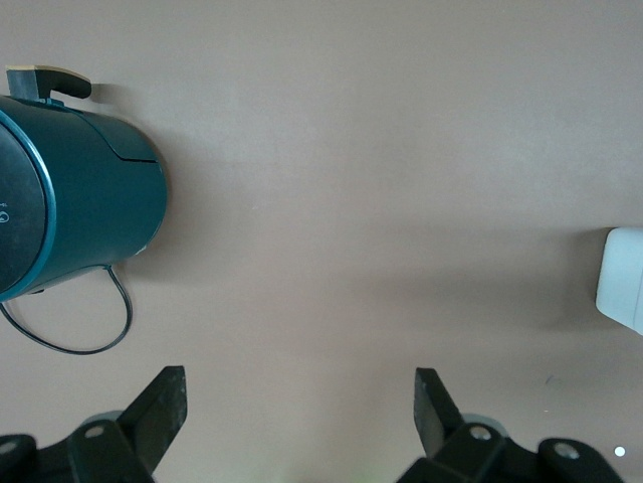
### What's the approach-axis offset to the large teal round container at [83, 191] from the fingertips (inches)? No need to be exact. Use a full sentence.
The approach-axis offset between the TCP and the large teal round container is 10 inches.

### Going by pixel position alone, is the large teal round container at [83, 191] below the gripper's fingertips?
No.

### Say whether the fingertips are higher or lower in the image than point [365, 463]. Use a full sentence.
The fingertips are higher in the image.

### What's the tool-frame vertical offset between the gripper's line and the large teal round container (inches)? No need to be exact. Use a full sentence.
In the tool frame, the up-or-down offset from the tool line to the large teal round container is 4 inches up.

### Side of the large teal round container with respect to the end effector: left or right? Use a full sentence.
Relative to the gripper, the large teal round container is on the left.

